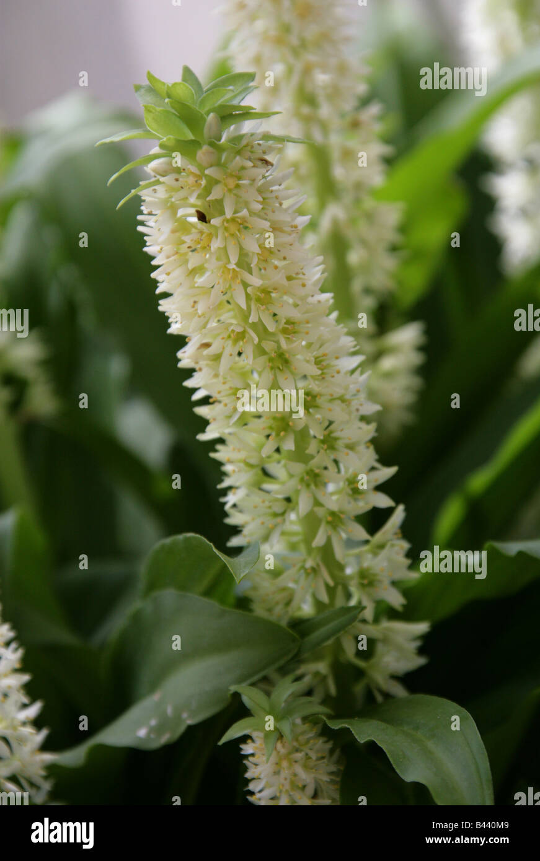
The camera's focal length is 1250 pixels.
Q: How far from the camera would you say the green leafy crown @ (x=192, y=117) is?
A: about 48.3 centimetres
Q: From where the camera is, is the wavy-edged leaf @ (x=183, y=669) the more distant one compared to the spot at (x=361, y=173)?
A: no
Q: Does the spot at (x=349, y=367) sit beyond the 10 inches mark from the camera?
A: yes
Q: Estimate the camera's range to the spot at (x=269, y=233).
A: about 48.9 centimetres
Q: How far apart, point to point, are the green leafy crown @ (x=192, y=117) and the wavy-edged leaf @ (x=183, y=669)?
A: about 23.0 centimetres
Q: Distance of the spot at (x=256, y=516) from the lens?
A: about 52.6 centimetres
